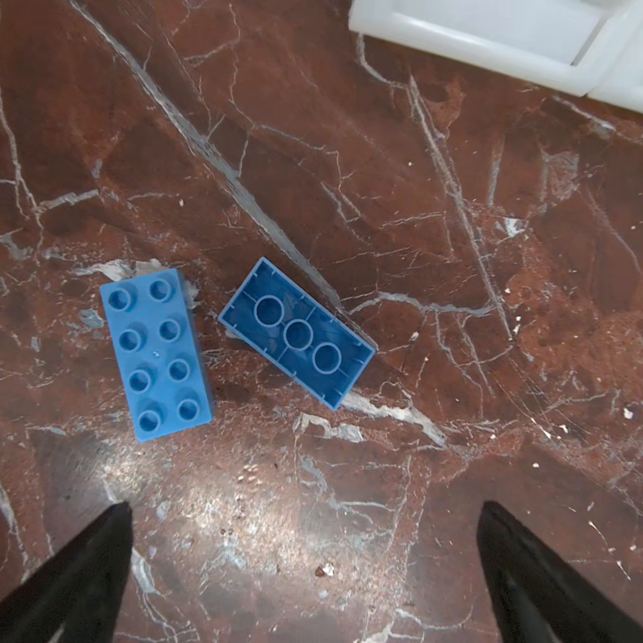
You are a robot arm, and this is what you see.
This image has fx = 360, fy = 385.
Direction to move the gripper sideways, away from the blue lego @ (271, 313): right.
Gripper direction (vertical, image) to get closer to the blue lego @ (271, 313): up.
